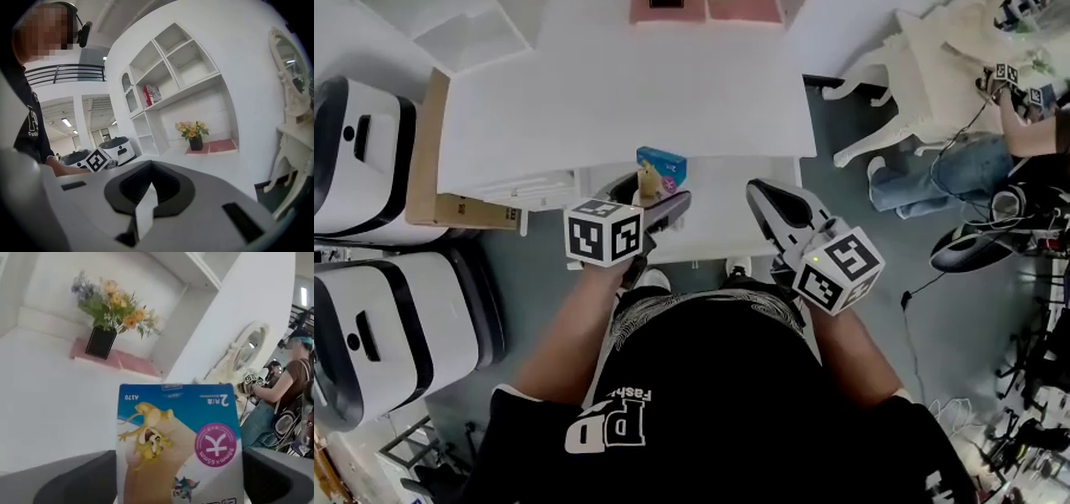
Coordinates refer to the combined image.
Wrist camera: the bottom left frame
Prompt: Is pixel (x=226, y=367) farther from the camera than the bandage packet at pixel (x=178, y=471), or is it the other way around?
Response: pixel (x=226, y=367)

Prompt: Could you figure out which of pixel (x=250, y=436) and pixel (x=188, y=441) is farther away?
Response: pixel (x=250, y=436)

Prompt: i need the depth for pixel (x=217, y=455)
(Unit: mm) Roughly is fine.
Response: 77 mm

Prompt: Work out how far pixel (x=201, y=471) is from the camera's viewpoint. (Unit: mm) Roughly is fine.
Response: 75 mm

